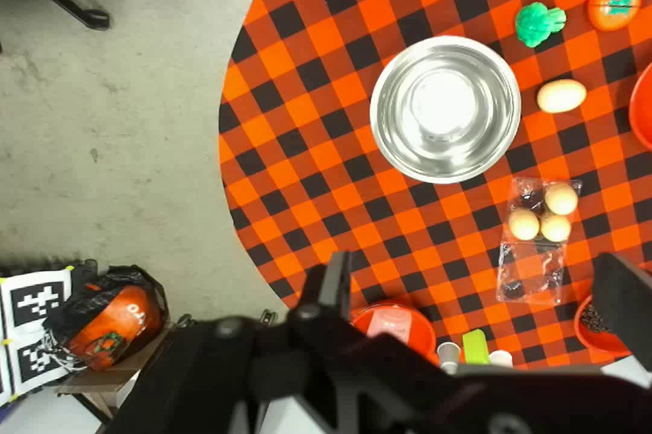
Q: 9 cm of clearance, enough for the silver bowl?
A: no
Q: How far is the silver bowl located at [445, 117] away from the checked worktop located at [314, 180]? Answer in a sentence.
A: Measured point to point, the silver bowl and the checked worktop are 24.1 cm apart.
